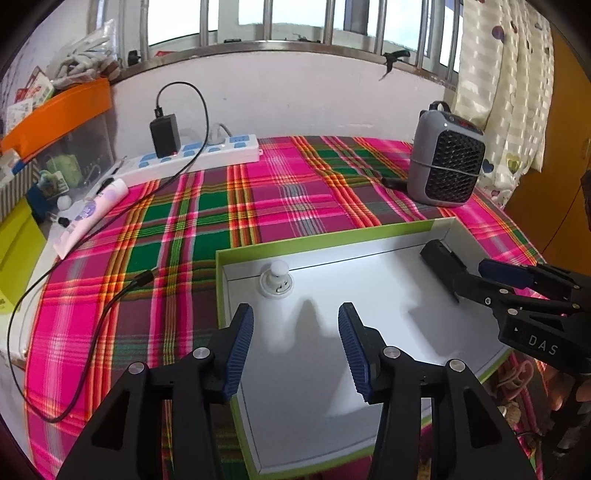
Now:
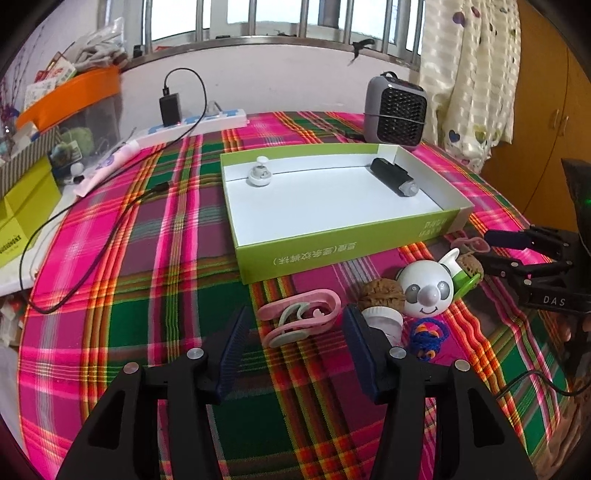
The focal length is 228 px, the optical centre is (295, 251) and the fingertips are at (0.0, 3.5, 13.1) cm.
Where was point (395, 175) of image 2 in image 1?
[447, 263]
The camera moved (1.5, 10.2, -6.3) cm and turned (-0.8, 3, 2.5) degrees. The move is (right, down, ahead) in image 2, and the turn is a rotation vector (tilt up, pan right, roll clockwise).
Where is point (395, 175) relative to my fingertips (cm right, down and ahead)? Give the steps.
In image 1: (447, 263)
Lens distortion: too large to triangulate
Depth ~ 24.1 cm
Right of the camera ~ 11.9 cm
Down from the camera ~ -9.0 cm
Offset = (right, down, depth) - fingertips = (11.9, -9.0, 24.1) - (0.0, 3.5, 13.1) = (11.9, -12.5, 11.0) cm
Between the fingers? no
